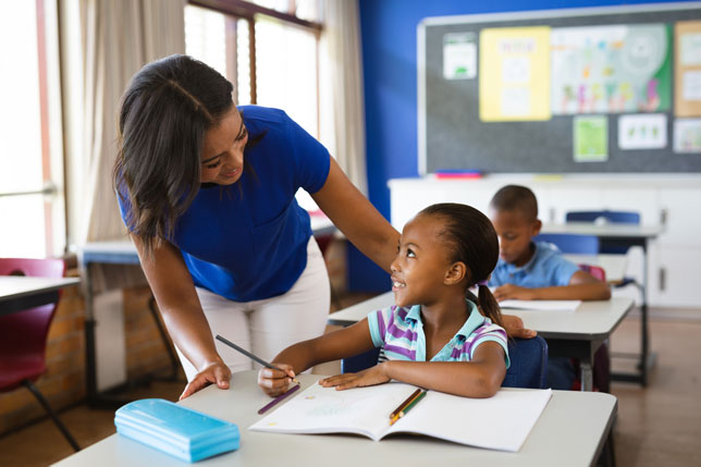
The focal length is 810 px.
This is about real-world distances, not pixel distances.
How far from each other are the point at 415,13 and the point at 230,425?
5.49 metres

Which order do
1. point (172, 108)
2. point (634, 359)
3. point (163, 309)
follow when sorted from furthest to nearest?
point (634, 359) → point (163, 309) → point (172, 108)

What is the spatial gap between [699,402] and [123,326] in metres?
2.66

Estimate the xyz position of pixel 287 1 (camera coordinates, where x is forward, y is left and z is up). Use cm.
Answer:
(564, 44, 162)

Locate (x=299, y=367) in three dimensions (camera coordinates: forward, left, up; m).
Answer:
(1.48, 0.09, -0.25)

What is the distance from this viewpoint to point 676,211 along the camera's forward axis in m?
5.27

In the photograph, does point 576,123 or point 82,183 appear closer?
point 82,183

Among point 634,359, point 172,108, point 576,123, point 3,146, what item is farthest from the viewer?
point 576,123

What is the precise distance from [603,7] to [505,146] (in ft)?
3.83

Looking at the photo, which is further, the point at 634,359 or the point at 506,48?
the point at 506,48

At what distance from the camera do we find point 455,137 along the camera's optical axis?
19.7 ft

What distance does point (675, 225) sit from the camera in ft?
17.3

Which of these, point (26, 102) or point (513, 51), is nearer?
point (26, 102)

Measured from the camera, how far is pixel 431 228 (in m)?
1.48

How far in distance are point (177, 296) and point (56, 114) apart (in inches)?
94.1

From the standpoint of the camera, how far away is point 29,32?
3510 mm

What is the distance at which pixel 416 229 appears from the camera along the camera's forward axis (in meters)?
1.49

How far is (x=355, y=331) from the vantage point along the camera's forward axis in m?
1.60

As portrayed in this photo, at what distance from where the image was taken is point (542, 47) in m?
5.74

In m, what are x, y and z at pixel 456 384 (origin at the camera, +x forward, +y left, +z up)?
(1.22, -0.16, -0.23)

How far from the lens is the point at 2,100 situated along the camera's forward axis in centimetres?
339

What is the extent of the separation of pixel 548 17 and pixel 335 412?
5.10 m

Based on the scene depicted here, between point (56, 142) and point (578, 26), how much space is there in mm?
3701
